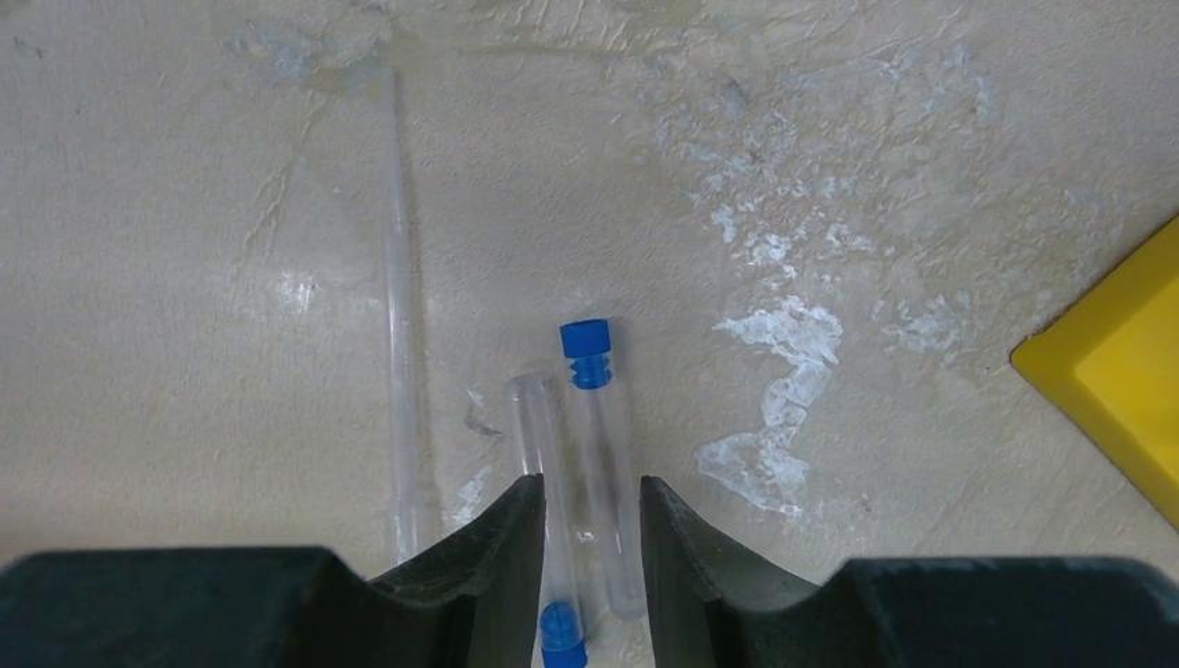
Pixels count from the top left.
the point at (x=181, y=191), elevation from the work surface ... 0 mm
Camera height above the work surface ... 165 mm
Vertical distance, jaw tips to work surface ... 24 mm
